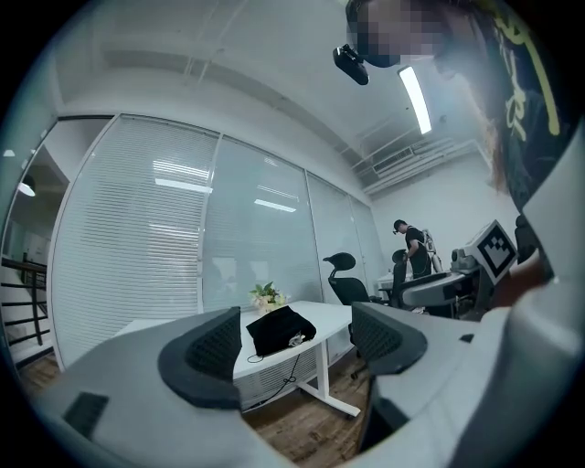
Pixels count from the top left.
Does pixel [363, 238] sit beyond the 3.6 feet mark from the camera? True or false?
true
Please estimate how far pixel [259, 228] lies from pixel [372, 140]. Measure in feet. Number only.
9.6
Guess how far pixel [372, 140] is from the lens. Measure in feet. Number only.
7.5
Pixel [362, 149] — depth (feet)? Number only.
8.2
